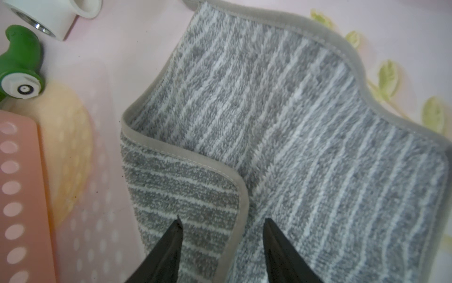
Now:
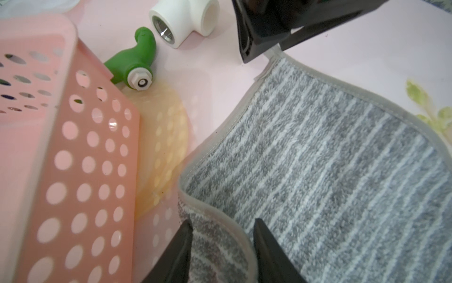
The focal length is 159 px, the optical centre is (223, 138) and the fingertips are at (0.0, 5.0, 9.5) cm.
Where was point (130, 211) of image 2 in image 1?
[42, 223]
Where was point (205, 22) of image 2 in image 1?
[80, 1]
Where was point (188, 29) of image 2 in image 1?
[69, 15]
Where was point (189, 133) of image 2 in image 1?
[92, 130]
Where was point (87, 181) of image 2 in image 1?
out of view
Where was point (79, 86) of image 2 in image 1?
out of view
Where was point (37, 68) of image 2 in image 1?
out of view
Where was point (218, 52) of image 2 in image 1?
[109, 33]
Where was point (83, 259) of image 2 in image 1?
out of view
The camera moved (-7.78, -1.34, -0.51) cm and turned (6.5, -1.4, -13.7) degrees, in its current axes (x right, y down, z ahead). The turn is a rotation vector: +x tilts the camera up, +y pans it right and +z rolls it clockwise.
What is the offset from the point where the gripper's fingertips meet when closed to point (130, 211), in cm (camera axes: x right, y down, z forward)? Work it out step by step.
Match in image 1: (42, 223)
Lens distortion: small
With the camera's turn undone = (42, 223) rotated by (-6.5, 1.4, 13.7) degrees = (24, 197)
Shift in x = 24 - 130 = -106 px
Pixels from centre = 24 - 223 = -199 px
Depth = (focal length × move right - pixels from centre × move ahead) / shift = (159 × (-7.78) - (-199) × (-0.51)) / (-106) = (-1237.02 - 101.49) / (-106) = -1338.51 / (-106) = 12.6 cm
Right of the camera ≈ -7.4 cm
Down from the camera ≈ 5.4 cm
From the fingertips = (right, down, depth) - fingertips = (-7.4, 5.4, 12.6) - (0.0, 5.0, 9.5) = (-7.4, 0.4, 3.1) cm
Would closing now pinch that exact spot? no
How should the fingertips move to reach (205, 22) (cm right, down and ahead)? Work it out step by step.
Match in image 1: (80, 1)
Lens distortion: small
With the camera's turn undone = (80, 1) rotated by (-6.5, 1.4, 13.7) degrees = (130, 6)
Shift in x = 130 - 205 = -75 px
Pixels from centre = 130 - 223 = -93 px
Depth = (focal length × move right - pixels from centre × move ahead) / shift = (159 × (-7.78) - (-93) × (-0.51)) / (-75) = (-1237.02 - 47.43) / (-75) = -1284.45 / (-75) = 17.1 cm
Right of the camera ≈ -2.0 cm
Down from the camera ≈ -11.6 cm
From the fingertips = (right, down, depth) - fingertips = (-2.0, -11.6, 17.1) - (0.0, 5.0, 9.5) = (-2.0, -16.6, 7.6) cm
Would closing now pinch that exact spot? no
